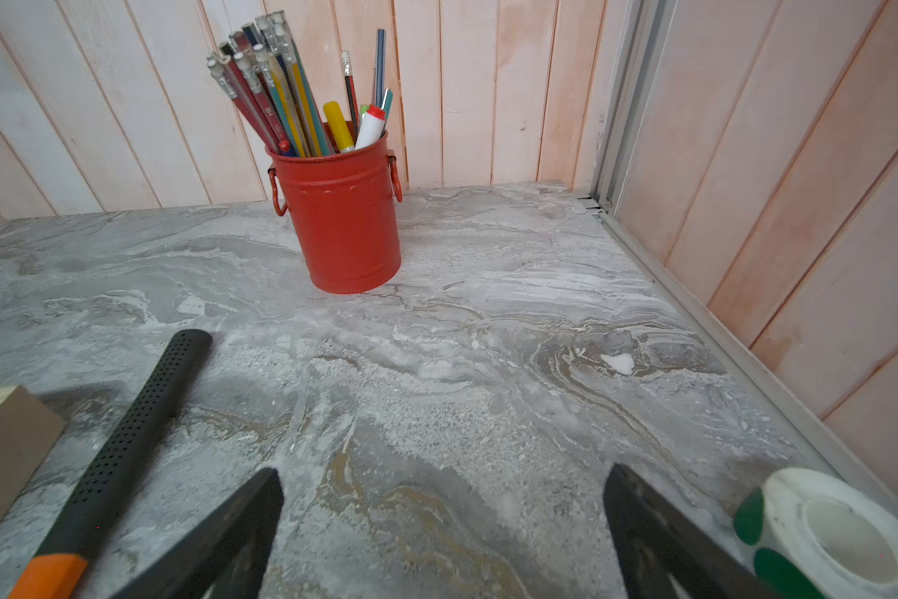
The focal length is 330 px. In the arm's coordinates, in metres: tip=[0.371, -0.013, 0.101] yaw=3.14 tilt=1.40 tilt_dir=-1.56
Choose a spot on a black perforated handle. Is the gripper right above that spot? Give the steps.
Black perforated handle: at (100, 495)
Going straight down, the gripper lands at: (458, 594)
Error right in the picture: about -0.185 m
Error up in the picture: about 0.035 m
Picture right, in the arm's axes = (cos(yaw), sin(yaw)) = (cos(3.14), sin(3.14)) = (-1.000, 0.002)
Picture up, in the arm's axes = (-sin(yaw), cos(yaw)) = (-0.002, -1.000)
Move = error right * picture right + error up * picture up = -0.185 * (-1.000, 0.002) + 0.035 * (-0.002, -1.000) = (0.185, -0.035) m
Goal = tip + move = (0.371, -0.013) + (0.185, -0.035) = (0.556, -0.048) m
Distance to move = sqrt(0.185^2 + (-0.035)^2) = 0.188 m
Lined up (within 0.02 m)? 0.188 >= 0.02, so no
